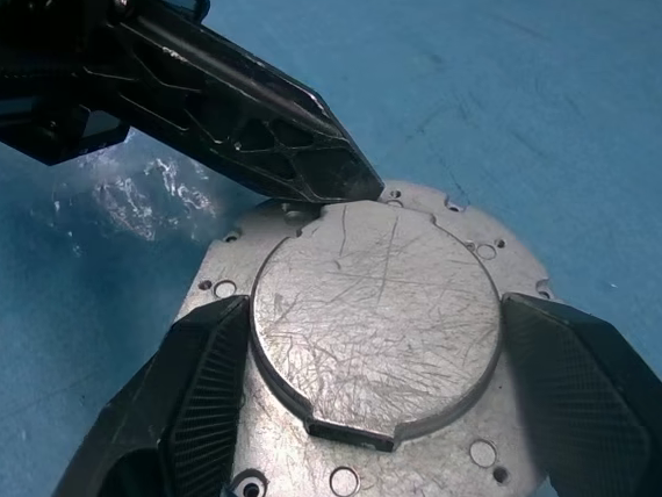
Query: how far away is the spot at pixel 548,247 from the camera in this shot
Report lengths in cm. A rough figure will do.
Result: About 19 cm.
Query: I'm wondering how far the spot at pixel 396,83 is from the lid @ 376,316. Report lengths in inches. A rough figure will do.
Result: About 7 in.
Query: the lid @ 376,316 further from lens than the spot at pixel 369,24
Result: No.
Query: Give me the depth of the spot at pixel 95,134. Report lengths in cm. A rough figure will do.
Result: About 12 cm.
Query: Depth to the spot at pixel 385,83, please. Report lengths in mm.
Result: About 245 mm.
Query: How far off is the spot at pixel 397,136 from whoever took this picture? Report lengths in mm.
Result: About 222 mm.
